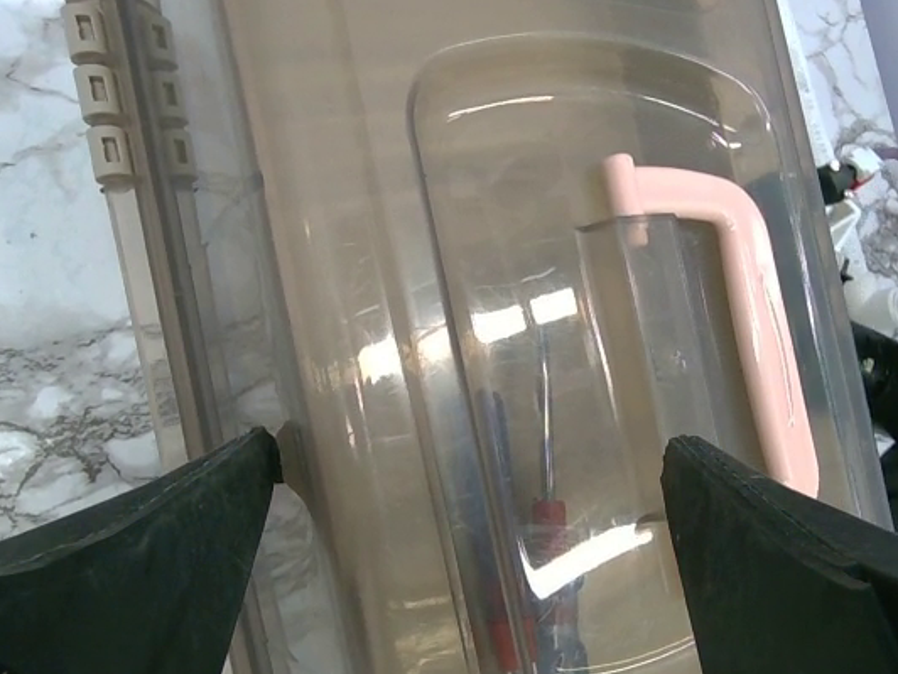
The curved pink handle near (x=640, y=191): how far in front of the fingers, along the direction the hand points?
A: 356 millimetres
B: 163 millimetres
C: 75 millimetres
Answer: C
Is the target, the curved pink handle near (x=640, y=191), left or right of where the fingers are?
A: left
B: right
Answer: B
